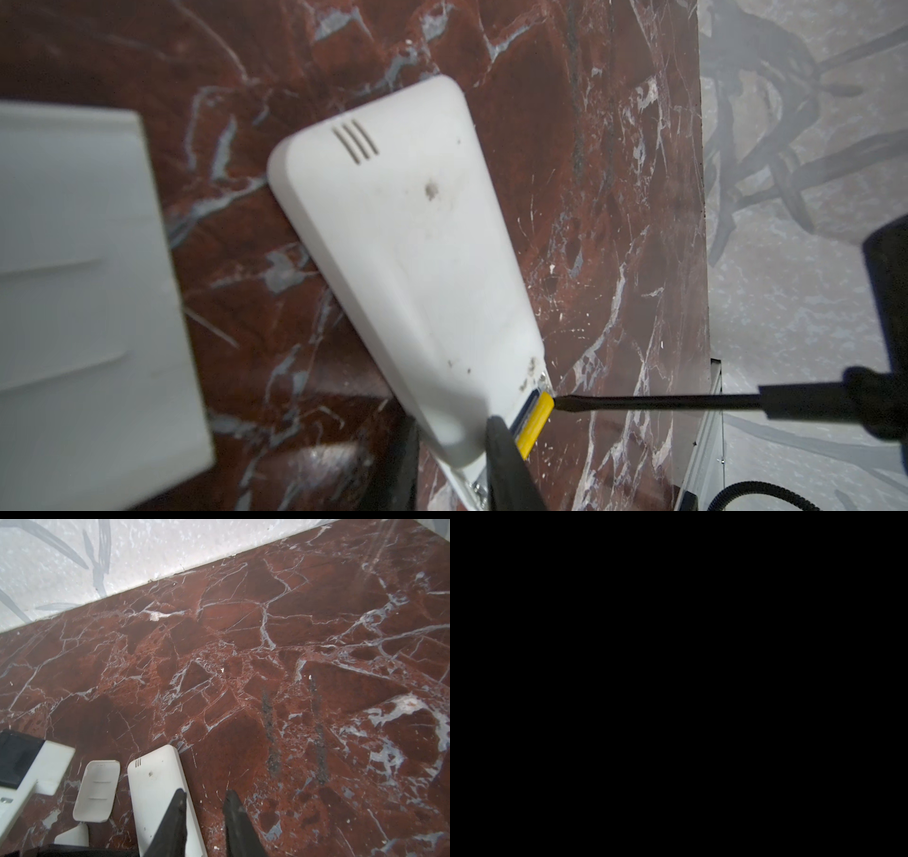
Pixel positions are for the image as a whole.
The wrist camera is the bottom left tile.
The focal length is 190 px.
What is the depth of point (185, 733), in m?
0.221
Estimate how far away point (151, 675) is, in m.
0.273
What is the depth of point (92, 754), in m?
0.236
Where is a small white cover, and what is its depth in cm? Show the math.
Pixel: (96, 791)
Endpoints: (80, 786), (115, 794)
Size in the image = √((115 - 80)² + (794 - 786)²) = 36 px
Real size ≈ 4.0 cm
Distance from the camera = focal length · real size / size in the image = 190 · 4.0 / 36 = 21.1 cm
